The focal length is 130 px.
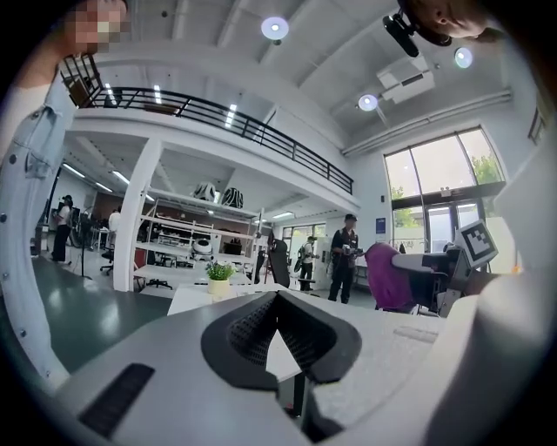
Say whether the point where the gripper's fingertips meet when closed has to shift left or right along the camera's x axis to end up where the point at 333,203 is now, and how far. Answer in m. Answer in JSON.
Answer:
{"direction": "right", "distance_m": 1.518}

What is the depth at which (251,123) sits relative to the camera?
2.55 m

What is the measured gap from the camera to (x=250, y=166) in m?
2.18

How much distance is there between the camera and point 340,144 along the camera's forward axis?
412.3 centimetres

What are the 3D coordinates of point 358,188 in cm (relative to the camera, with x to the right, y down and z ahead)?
(283.8, -124.0, 404.0)

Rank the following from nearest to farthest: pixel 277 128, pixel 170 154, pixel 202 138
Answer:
pixel 202 138 < pixel 170 154 < pixel 277 128

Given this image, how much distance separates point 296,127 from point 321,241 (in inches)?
146.92

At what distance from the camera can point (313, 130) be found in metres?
3.68

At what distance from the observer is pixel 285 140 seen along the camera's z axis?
298.8 centimetres

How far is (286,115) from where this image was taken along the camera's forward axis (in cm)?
321.5

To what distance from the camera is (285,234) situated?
610.9 cm

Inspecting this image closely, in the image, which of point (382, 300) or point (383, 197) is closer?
point (382, 300)

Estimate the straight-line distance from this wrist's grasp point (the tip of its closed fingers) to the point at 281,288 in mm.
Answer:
858

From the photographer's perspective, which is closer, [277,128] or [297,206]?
[277,128]

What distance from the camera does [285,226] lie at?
5.97 meters

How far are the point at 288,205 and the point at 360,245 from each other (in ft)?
8.55

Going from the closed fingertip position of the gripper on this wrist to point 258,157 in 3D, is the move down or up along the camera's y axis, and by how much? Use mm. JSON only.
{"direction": "up", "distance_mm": 1297}

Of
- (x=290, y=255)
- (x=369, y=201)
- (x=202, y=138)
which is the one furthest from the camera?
(x=290, y=255)

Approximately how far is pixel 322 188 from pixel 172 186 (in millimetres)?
4705

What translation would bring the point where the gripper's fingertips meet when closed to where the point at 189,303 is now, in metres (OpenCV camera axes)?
(-0.388, 0.294, 0.354)

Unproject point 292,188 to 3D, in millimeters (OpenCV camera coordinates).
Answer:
(369, -789, 2824)

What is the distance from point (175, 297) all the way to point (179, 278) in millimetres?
1719

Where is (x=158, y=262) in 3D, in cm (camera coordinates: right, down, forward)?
(-256.8, 84.0, 225.8)

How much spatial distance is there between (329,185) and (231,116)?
2.79 metres

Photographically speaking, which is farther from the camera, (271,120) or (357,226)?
(357,226)

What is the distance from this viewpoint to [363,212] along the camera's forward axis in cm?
378.6

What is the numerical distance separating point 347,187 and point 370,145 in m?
1.69
